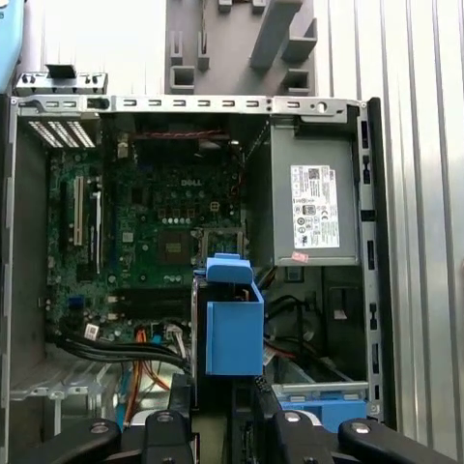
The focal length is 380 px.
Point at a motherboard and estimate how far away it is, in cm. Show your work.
Position in the image: (140, 210)
Opposite edges: (48, 236), (245, 240)
Size in the image = sqrt((245 - 48)**2 + (240 - 236)**2) = 197 px
True size ~ 24.6 cm
Distance = focal length * true size / size in the image = 380 * 24.6 / 197 = 47.5 cm
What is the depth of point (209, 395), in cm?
13.8
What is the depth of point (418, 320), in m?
0.510
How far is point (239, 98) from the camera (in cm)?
34.5
